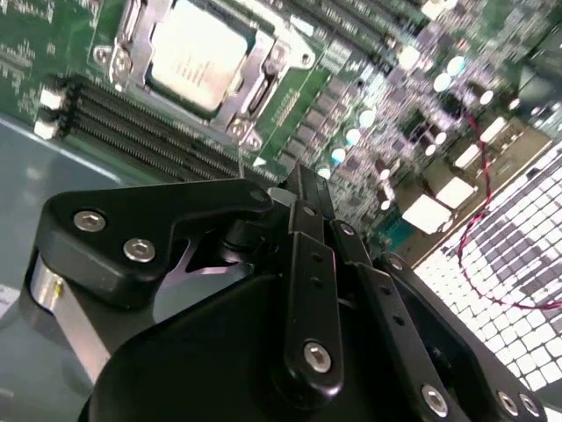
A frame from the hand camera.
Order the point at (455, 408) and the point at (222, 170) by distance to the camera: which is closest?
The point at (455, 408).

How far away from the viewer does the point at (255, 180) sit, in centimeters?
22.7 centimeters.

The point at (111, 148) and the point at (284, 247): which one is nearer to the camera?
The point at (284, 247).

Looking at this photo, what's the depth of the point at (414, 223), in centimeters?
20.2 centimeters.

Find the distance between the point at (59, 120) and the camera. I need it in centimeters.
19.8 centimeters.

